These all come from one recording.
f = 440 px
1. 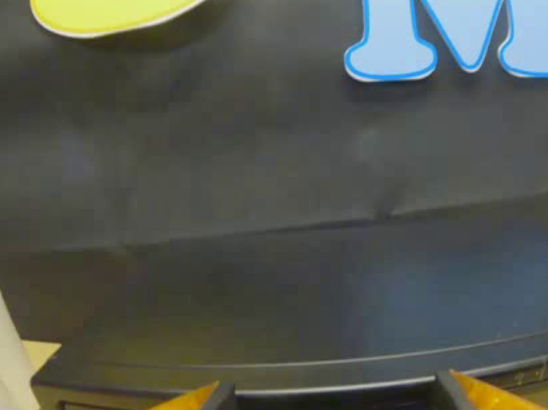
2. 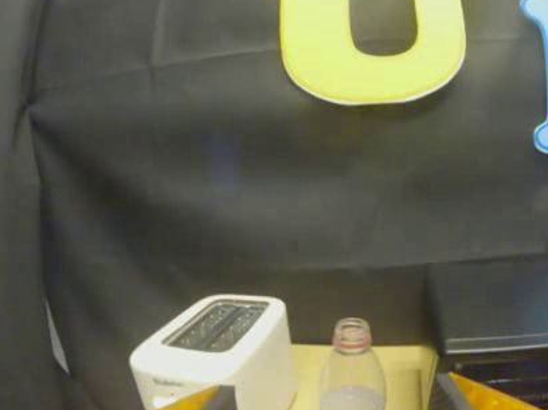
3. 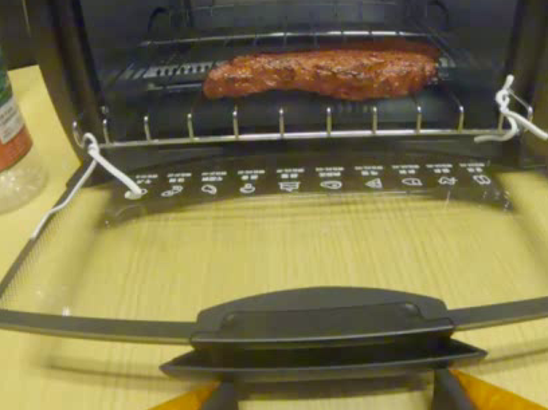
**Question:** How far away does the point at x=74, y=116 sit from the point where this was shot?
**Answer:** 0.243 m

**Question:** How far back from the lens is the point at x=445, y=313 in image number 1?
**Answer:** 0.197 m

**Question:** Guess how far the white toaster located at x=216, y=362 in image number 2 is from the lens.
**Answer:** 0.405 m

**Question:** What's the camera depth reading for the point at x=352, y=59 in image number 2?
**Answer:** 0.650 m

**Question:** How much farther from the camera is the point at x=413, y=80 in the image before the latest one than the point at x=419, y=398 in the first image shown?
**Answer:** 0.485 m

